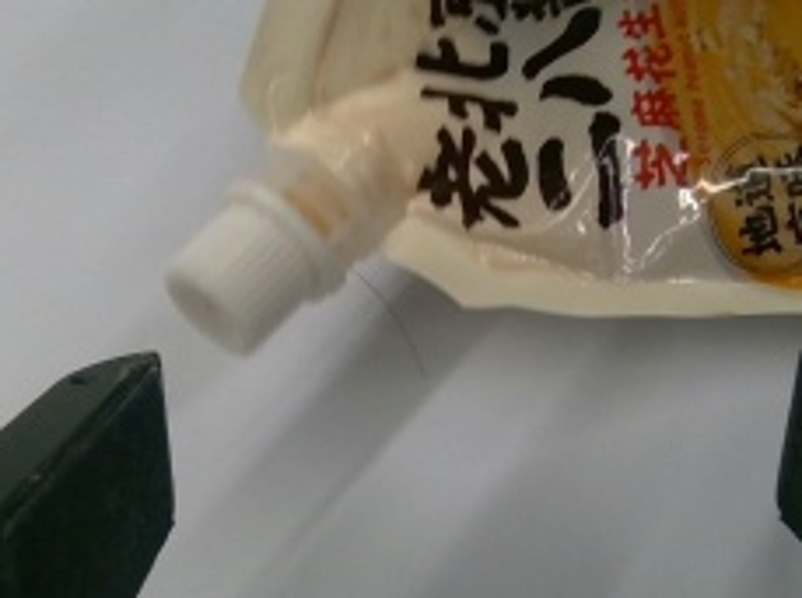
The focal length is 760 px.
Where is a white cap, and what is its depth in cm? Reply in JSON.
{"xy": [257, 267], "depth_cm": 10.9}
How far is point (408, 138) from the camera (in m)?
0.12
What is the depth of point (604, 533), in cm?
13.2
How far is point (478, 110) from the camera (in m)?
0.13
